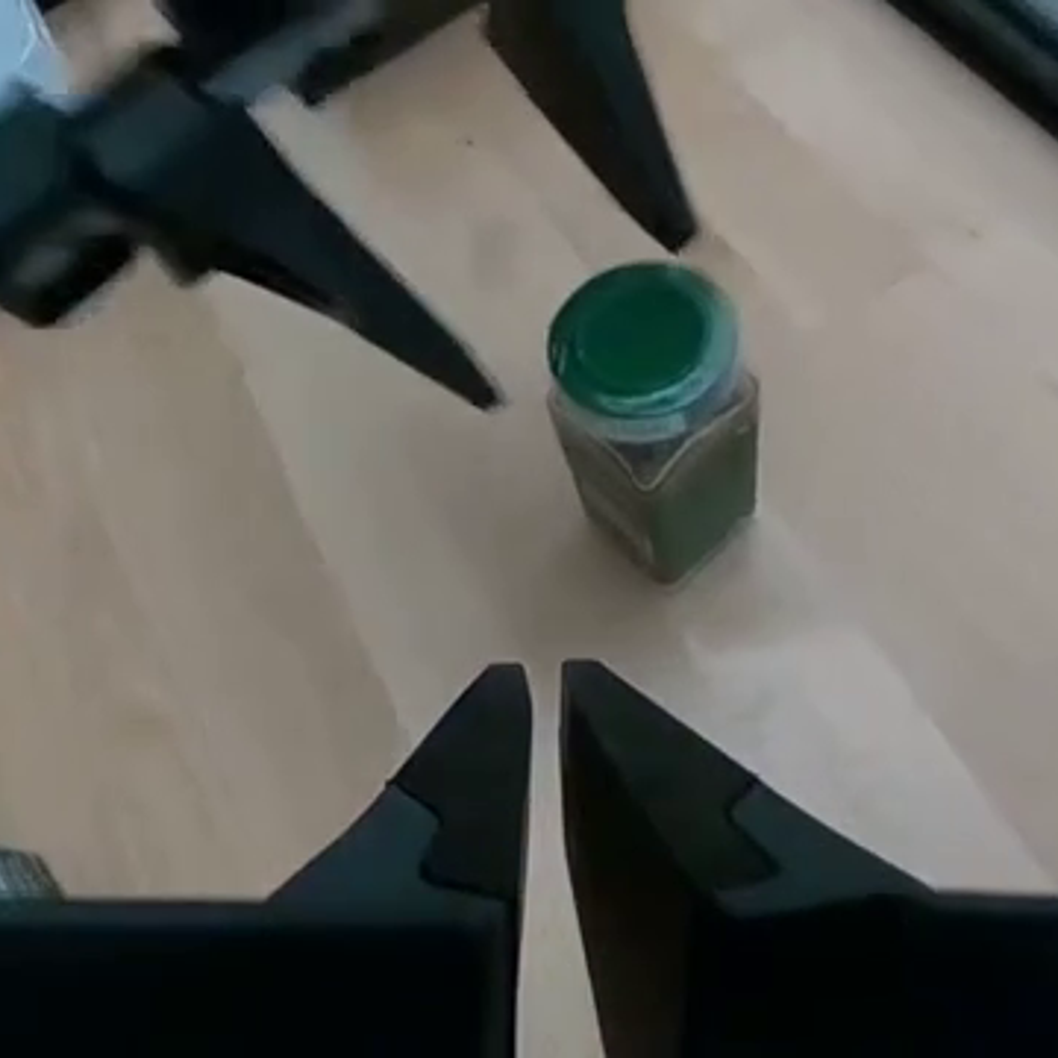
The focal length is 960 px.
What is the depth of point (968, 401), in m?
0.304
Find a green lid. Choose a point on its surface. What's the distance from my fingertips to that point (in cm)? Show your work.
Where the fingertips would meet: pixel (539, 698), depth ≈ 10.9 cm
Green lid: pixel (642, 336), depth ≈ 22.2 cm
Ahead = object depth − fingertip depth = 22.2 − 10.9 = 11.3 cm
Right of the fingertips ≈ 3.5 cm
Down from the fingertips ≈ -6.5 cm
Straight-line distance = √(ahead² + right² + down²) = √(11.3² + 3.5² + (-6.5)²) = 13.5 cm
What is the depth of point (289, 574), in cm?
34.9
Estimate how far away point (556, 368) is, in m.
0.228
